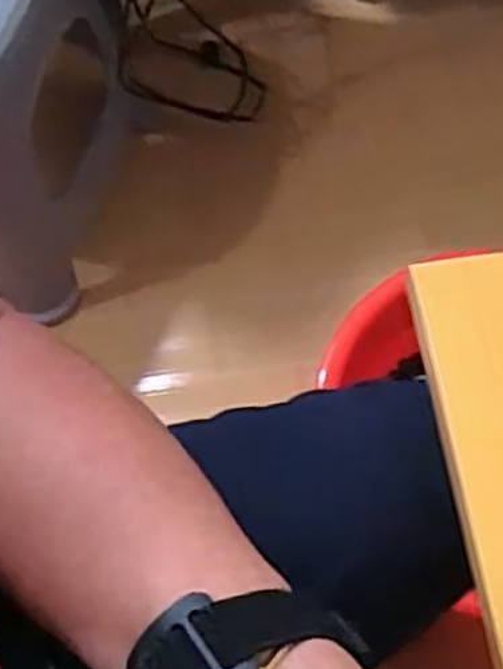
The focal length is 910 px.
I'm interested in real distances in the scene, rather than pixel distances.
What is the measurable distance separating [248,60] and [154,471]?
821 millimetres

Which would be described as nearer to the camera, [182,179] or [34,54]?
[34,54]

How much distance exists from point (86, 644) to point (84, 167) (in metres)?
0.75

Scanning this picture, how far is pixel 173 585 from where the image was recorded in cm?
25.6

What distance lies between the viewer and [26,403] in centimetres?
28.6

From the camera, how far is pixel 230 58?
3.347ft

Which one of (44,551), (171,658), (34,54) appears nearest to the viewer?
(171,658)

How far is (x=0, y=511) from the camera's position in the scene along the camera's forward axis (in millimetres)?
283

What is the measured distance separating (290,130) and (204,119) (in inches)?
3.89

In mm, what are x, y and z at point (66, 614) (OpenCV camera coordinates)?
(-56, 85, 274)

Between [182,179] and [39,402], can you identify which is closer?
[39,402]

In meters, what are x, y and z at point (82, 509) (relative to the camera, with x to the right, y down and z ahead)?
(-0.051, 0.053, 0.272)

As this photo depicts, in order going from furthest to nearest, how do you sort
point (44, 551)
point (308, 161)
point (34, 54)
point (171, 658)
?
point (308, 161) → point (34, 54) → point (44, 551) → point (171, 658)

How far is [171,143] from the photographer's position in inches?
38.39

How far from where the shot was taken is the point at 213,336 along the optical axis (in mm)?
908

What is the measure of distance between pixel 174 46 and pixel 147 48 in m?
0.03

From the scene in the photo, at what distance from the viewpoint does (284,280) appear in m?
0.93

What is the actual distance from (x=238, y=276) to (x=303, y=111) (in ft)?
0.67

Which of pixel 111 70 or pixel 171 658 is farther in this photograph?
pixel 111 70

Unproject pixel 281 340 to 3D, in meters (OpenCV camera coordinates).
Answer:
(0.030, 0.007, 0.911)

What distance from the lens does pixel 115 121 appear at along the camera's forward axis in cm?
95.8

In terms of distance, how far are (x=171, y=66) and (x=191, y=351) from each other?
1.137 ft

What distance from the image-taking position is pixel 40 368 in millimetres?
298
